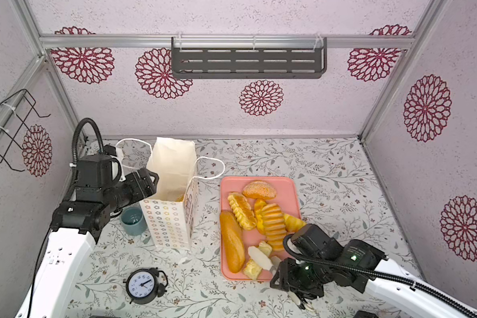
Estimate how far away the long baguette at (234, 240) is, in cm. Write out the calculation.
Opposite edges: (228, 209), (240, 271)
Physical size ≈ 19.3 cm
Size in pixels = √((240 - 228)² + (271 - 209)²) = 63 px
Focal length ≈ 300 px
Depth = focal length × physical size / size in pixels = 300 × 19.3 / 63 = 91.9 cm
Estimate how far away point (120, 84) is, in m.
1.085
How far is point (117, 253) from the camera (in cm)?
92.1
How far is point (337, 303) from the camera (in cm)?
83.1
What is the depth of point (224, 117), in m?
1.223
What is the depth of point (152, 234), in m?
0.867
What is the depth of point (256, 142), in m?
1.231
